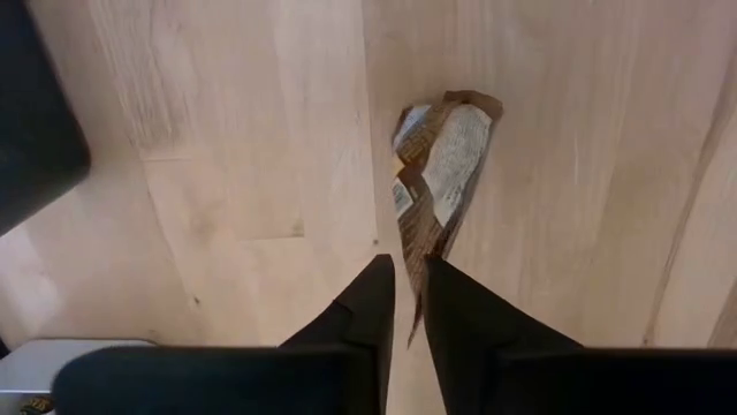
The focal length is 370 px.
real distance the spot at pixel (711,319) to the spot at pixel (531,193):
17.1cm.
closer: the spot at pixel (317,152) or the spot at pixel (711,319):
The spot at pixel (317,152).
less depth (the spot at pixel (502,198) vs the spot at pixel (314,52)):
The spot at pixel (314,52).
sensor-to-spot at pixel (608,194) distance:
22.2cm.
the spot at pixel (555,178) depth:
21.9cm.
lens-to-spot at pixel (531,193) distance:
22.3cm.
